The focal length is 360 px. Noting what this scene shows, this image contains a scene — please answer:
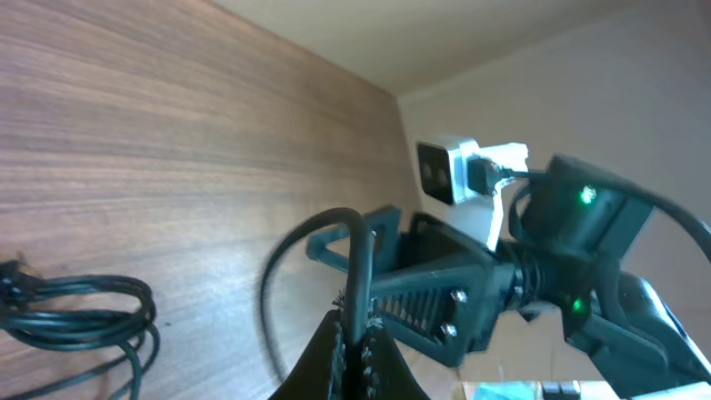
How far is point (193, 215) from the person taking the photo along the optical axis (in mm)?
394

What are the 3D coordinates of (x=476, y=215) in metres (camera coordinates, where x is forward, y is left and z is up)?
(0.236, -0.078, -0.009)

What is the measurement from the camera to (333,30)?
0.630 m

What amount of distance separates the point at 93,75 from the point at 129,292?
20.7 cm

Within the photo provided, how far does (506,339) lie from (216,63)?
0.847 m

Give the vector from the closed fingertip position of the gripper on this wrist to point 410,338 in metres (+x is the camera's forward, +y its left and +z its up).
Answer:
(0.105, -0.031, -0.043)

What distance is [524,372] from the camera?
2.782 ft

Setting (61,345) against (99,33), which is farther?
(99,33)

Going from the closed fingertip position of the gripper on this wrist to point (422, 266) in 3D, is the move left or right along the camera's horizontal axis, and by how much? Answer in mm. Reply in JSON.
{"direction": "right", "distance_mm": 38}

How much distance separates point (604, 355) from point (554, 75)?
72.0 cm

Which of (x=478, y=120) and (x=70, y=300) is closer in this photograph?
(x=70, y=300)

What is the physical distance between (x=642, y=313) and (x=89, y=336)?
1.218 ft

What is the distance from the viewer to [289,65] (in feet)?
1.979

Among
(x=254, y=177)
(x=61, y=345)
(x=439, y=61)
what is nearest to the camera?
(x=61, y=345)

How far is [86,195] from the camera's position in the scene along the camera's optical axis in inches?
12.19

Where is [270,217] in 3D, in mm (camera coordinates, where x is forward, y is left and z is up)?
(491, 117, -22)

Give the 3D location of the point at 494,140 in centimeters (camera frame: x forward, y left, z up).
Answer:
(85.3, -32.9, 14.4)

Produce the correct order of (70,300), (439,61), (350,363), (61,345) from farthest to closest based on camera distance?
(439,61) > (70,300) > (61,345) > (350,363)

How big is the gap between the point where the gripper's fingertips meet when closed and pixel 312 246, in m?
0.165

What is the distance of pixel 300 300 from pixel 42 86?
14.25 inches

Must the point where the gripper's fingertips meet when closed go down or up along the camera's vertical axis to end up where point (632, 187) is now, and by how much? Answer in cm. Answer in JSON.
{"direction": "up", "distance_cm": 4.3}

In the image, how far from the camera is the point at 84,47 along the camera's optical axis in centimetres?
33.6

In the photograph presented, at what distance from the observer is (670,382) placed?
0.238m

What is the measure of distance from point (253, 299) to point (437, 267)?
0.996ft

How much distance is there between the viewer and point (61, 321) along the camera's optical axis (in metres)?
0.233

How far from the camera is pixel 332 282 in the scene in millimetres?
572

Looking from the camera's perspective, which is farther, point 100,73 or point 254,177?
point 254,177
